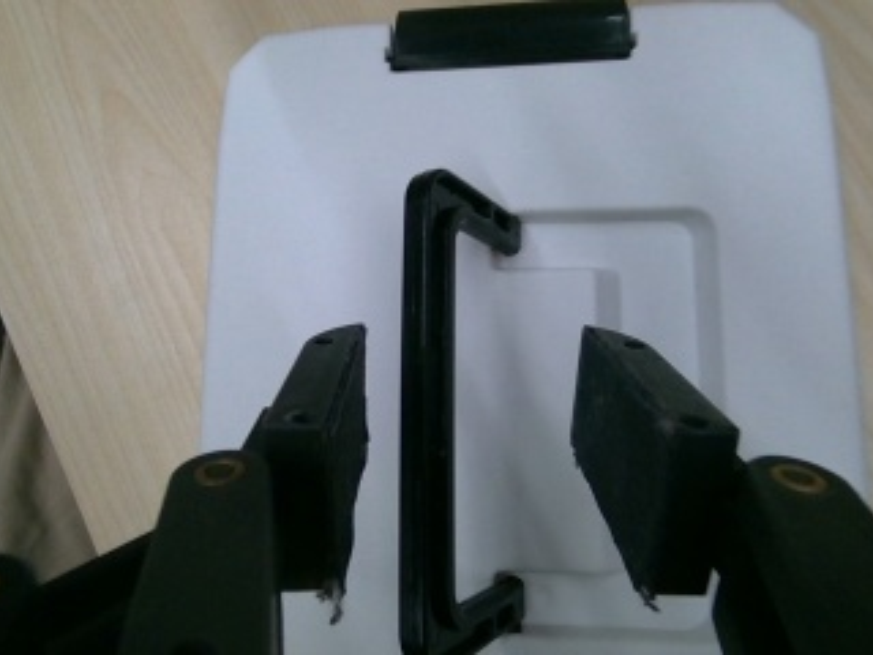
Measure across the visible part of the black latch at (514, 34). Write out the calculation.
True size ≈ 6.8 cm
Endpoints: (390, 41), (632, 28)
Size in the image = sqrt((632 - 390)^2 + (41 - 28)^2) = 242 px
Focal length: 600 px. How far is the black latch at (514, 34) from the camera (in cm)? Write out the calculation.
Distance from the camera = focal length * true size / size in the image = 600 * 6.8 / 242 = 16.9 cm
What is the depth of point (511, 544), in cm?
15.4
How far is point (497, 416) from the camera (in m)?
0.157
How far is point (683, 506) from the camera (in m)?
0.070
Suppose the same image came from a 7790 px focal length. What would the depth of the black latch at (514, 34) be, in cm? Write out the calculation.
Distance from the camera = focal length * true size / size in the image = 7790 * 6.8 / 242 = 218.9 cm
